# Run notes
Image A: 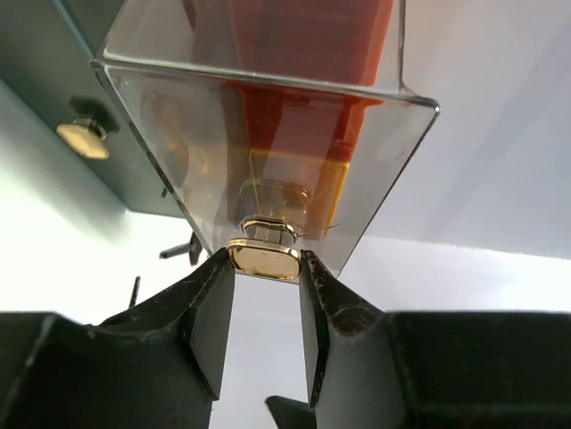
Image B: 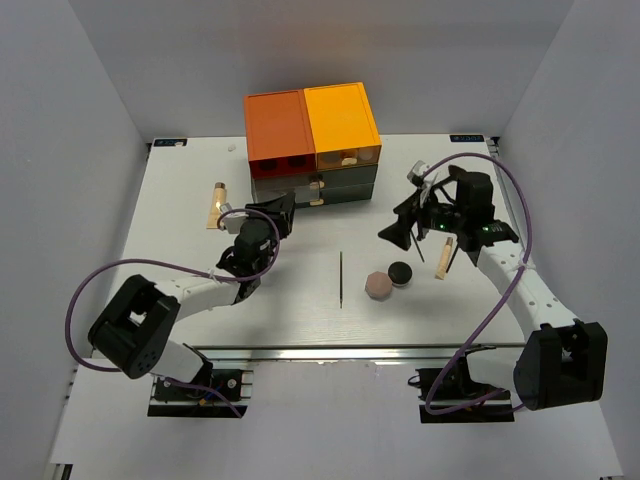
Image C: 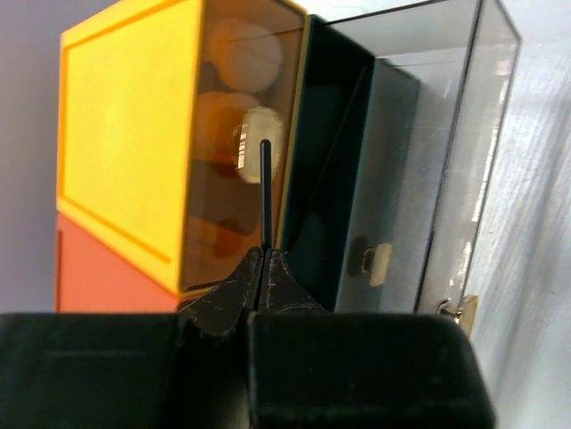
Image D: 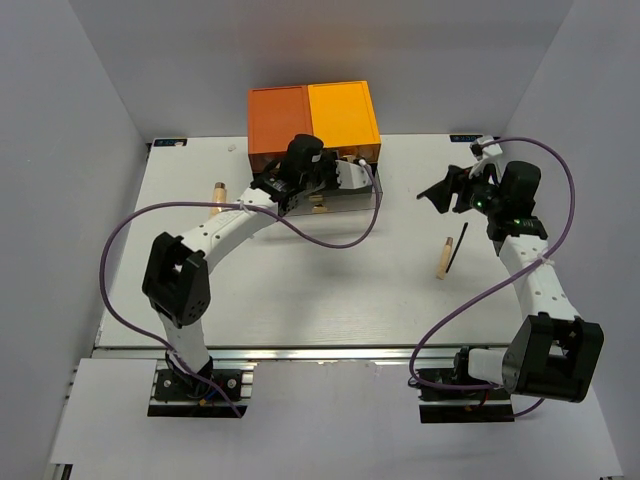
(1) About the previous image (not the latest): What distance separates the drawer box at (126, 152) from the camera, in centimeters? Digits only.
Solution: 21.9
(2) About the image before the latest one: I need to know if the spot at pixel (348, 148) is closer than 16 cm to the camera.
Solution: No.
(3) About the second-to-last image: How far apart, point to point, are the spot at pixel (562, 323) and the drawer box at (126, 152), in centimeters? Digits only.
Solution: 32.4
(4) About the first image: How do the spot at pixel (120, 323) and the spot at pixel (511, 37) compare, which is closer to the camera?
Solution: spot at pixel (120, 323)
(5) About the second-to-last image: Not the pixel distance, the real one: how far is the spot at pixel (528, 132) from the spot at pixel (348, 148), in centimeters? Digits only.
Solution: 13.6
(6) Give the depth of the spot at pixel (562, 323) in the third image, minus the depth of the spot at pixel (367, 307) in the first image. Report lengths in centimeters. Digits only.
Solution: 16.6
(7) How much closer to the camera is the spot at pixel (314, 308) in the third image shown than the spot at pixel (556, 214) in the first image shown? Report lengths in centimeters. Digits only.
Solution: 66.4
